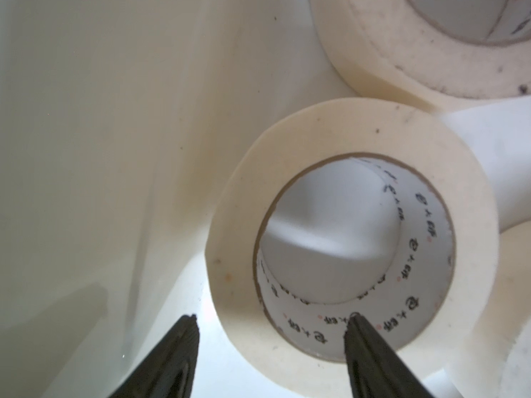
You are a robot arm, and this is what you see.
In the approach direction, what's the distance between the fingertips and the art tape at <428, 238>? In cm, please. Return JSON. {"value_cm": 2.3}
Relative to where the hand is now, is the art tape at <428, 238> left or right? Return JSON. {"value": "right"}
